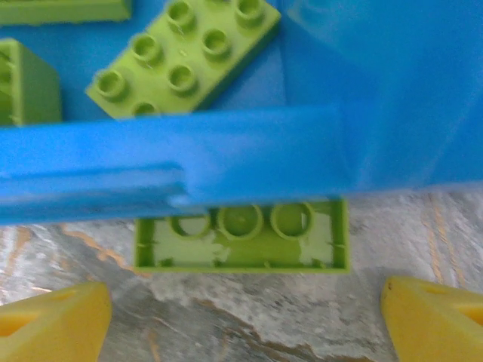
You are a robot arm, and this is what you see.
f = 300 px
**does the gripper's pointing line pass within 1 inch of the green brick seen at (x=175, y=67)
[A] Yes [B] No**
[B] No

**Advance the TCP 0.5 inches along its approach direction: would it remain short of the small green lego seen at (x=29, y=81)?
[A] No [B] Yes**
[B] Yes

**Looking at the gripper, is the small green lego seen at (x=29, y=81) off to its left or its right?
[A] right [B] left**
[B] left

**distance camera the green brick seen at (x=175, y=67)
[A] 3.7 inches [B] 7.6 inches**
[A] 3.7 inches

